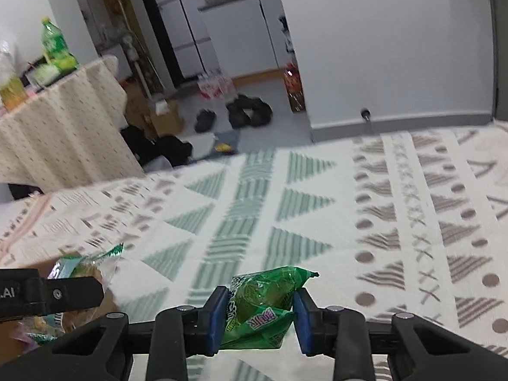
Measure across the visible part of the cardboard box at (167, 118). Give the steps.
Real span ≈ 19.1 cm
Edge pixels: (152, 125), (179, 114)
Span in pixels = √((179 - 152)² + (125 - 114)²) = 29 px
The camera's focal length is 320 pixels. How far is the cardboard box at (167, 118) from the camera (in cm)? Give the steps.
Distance from the camera = focal length × real span / span in pixels = 320 × 19.1 / 29 = 210.8 cm
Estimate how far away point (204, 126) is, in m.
1.986
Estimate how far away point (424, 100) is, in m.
1.279
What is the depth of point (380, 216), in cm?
34.8
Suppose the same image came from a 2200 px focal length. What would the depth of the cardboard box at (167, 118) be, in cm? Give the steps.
Distance from the camera = focal length × real span / span in pixels = 2200 × 19.1 / 29 = 1449.0 cm
